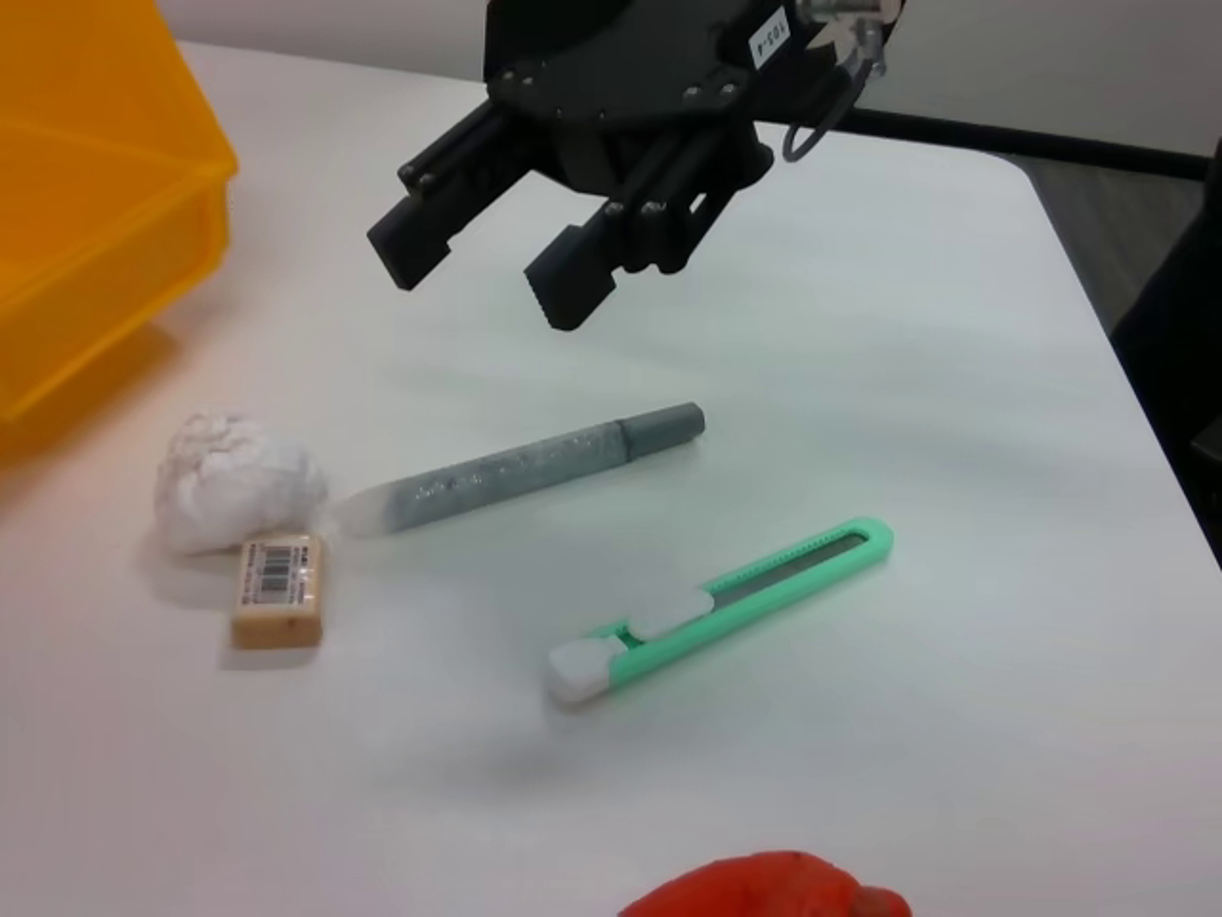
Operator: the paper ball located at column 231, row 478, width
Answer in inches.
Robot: Measured across, the paper ball located at column 231, row 478 comes to 1.8 in.
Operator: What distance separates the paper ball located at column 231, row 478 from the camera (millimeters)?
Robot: Measured from the camera, the paper ball located at column 231, row 478 is 321 mm away.
